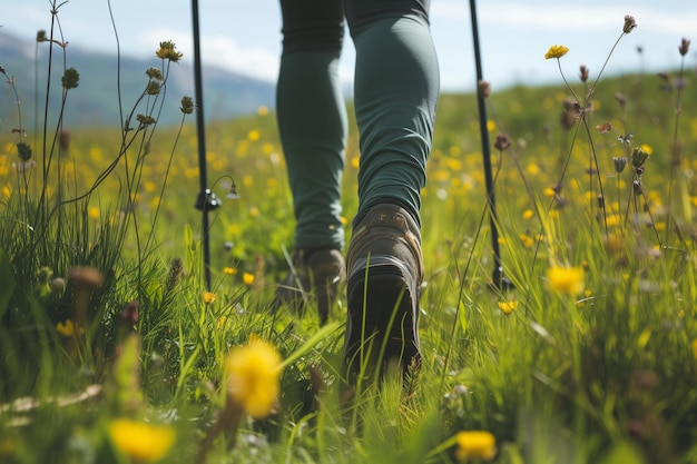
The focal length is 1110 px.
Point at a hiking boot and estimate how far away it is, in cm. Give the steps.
Pixel: (384, 290)
Endpoints: (378, 368), (389, 204)
Size in the image = √((389 − 378)² + (368 − 204)²) = 164 px
Real size ≈ 23.4 cm
Distance from the camera = focal length × real size ÷ size in the image = 1110 × 23.4 ÷ 164 = 158.4 cm
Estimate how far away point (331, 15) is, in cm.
202.5
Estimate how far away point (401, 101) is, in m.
1.615
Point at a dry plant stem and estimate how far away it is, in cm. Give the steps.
Pixel: (677, 156)
Endpoints: (666, 243), (684, 56)
Size in the image = √((684 − 666)² + (243 − 56)²) = 188 px
Real size ≈ 23.9 cm
Distance from the camera = focal length × real size ÷ size in the image = 1110 × 23.9 ÷ 188 = 141.1 cm
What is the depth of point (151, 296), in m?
1.594
